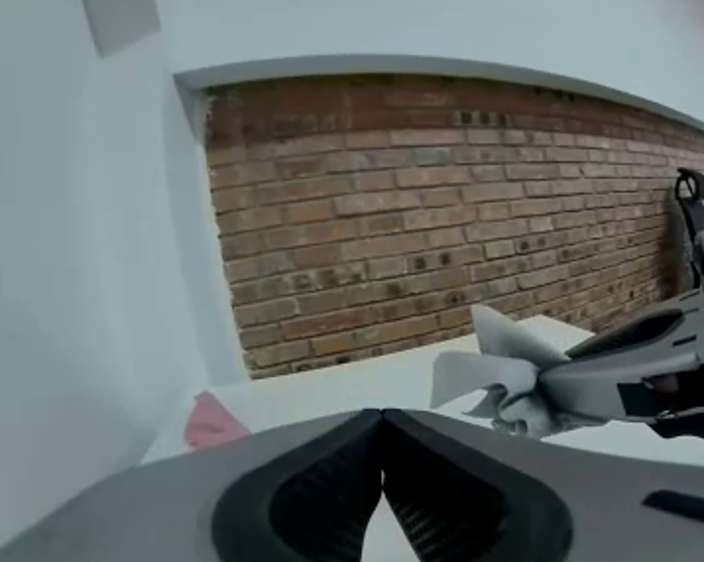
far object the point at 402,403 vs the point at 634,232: The point at 634,232.
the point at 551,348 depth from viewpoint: 0.163 meters.
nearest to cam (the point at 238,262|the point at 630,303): The point at 238,262.
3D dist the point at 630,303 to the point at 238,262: 1.507 meters.
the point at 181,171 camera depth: 0.564 meters.
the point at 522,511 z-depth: 0.046 meters.
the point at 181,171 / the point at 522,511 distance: 0.707 meters.
